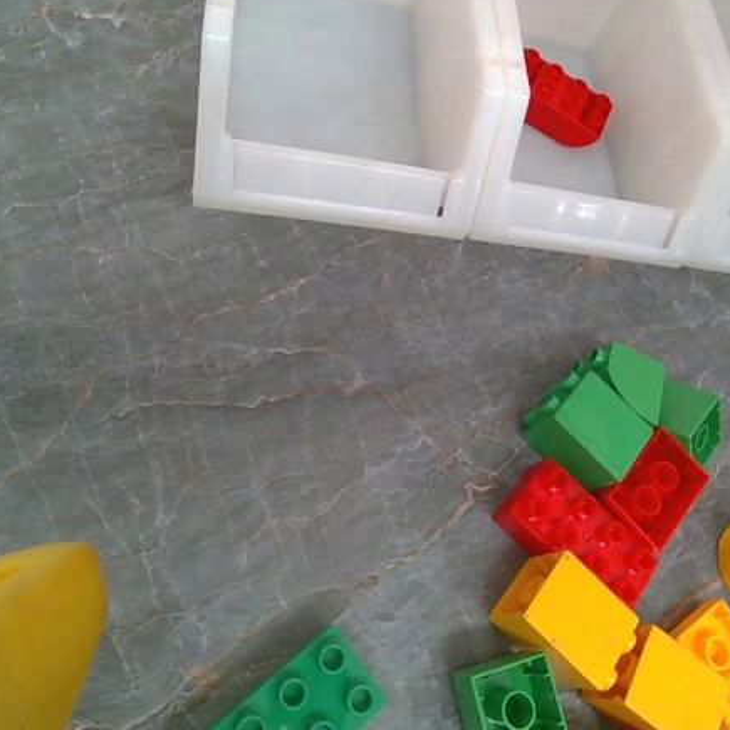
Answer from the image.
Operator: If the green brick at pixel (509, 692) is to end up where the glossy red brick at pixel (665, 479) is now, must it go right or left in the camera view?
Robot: Right
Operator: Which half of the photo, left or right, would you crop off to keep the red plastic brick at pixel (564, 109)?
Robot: Left
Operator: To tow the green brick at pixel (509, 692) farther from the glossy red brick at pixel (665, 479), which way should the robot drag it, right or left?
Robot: Left
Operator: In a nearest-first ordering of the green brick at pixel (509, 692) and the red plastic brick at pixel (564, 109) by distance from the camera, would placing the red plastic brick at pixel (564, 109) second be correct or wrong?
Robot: Correct
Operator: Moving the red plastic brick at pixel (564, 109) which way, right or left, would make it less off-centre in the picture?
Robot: Left
